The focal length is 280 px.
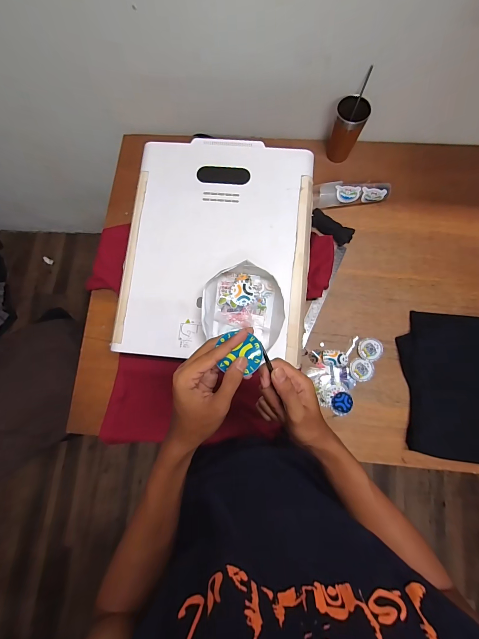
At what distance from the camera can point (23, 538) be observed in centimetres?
142.5

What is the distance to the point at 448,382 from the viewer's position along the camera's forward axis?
707mm

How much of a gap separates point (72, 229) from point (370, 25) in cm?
178.9

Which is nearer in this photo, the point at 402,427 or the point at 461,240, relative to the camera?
the point at 402,427

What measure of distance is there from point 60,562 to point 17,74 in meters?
2.349

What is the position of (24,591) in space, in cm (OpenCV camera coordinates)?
(-103.5, 131.1, 136.5)

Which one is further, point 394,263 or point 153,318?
point 394,263

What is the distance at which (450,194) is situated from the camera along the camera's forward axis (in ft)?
2.615

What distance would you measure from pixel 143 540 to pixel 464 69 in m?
1.264

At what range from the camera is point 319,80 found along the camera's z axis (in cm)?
75.7

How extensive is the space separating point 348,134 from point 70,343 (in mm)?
1134

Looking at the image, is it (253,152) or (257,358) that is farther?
(253,152)

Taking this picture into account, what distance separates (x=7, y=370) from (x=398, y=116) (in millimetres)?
1528

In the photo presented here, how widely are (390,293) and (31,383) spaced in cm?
121.5

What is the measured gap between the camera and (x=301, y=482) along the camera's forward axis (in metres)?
0.404

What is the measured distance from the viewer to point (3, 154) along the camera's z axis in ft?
5.078

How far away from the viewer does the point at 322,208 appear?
80.7 cm

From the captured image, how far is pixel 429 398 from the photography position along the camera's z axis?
2.307ft

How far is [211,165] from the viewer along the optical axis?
2.162ft

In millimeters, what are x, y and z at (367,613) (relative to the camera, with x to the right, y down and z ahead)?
(107, 245, 236)

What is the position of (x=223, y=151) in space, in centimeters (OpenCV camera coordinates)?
(-3.7, -39.5, 66.3)

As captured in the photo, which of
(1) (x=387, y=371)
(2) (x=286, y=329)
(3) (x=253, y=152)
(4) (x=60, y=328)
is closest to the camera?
(2) (x=286, y=329)

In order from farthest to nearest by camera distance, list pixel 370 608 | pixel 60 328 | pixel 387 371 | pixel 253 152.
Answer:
pixel 60 328 → pixel 387 371 → pixel 253 152 → pixel 370 608
